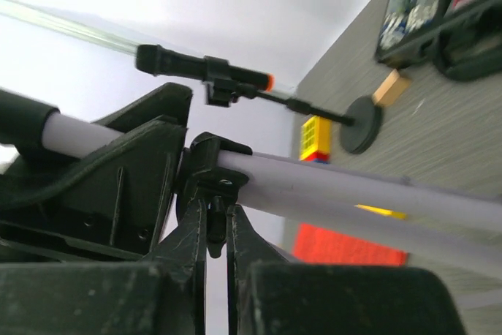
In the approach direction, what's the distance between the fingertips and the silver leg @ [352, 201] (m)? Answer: ~0.006 meters
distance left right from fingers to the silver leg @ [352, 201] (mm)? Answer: 65 millimeters right
